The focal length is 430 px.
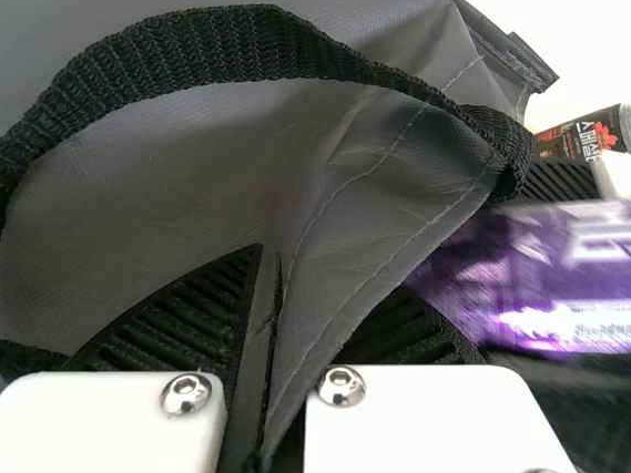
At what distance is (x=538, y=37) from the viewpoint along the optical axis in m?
0.602

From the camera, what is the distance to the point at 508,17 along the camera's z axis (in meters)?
0.569

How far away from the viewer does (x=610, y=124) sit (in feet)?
1.507

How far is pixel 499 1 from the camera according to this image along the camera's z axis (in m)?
0.564

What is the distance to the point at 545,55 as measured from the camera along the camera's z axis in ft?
1.978

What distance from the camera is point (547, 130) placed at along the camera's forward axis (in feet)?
1.757
